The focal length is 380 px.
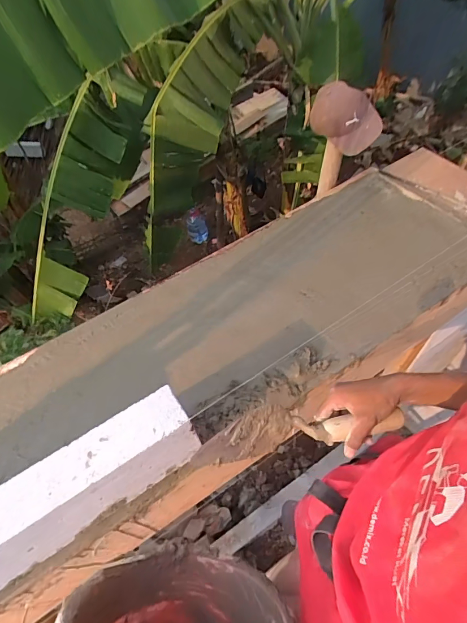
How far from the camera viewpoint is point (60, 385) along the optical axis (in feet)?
3.561

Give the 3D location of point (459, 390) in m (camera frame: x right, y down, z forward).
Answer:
(0.306, 0.107, 0.510)

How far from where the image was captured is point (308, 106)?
2531 millimetres

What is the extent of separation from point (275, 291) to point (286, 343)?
189 mm

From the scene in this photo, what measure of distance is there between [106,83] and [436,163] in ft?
5.045

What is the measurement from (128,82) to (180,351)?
1409 mm

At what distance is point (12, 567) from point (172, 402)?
16.97 inches

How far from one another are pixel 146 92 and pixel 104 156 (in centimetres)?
37.8

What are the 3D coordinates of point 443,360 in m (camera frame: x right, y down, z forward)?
(1.368, 0.322, 2.452)

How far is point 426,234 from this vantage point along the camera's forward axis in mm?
1401

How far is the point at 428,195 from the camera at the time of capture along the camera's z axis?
1.549m

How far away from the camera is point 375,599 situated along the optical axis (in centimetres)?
30.8

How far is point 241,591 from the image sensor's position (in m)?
0.555

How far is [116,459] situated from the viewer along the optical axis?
0.701m

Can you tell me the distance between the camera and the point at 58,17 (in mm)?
970

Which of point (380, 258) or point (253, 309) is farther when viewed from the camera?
point (380, 258)

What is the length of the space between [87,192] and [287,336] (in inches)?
53.28

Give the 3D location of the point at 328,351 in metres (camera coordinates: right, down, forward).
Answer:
(0.266, 0.113, 1.053)

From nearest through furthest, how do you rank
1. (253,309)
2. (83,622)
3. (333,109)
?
1. (83,622)
2. (253,309)
3. (333,109)

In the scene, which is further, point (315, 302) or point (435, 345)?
point (435, 345)

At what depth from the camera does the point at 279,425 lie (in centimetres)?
56.7

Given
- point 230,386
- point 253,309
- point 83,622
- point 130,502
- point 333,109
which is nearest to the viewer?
point 83,622

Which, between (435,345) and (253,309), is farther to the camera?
(435,345)
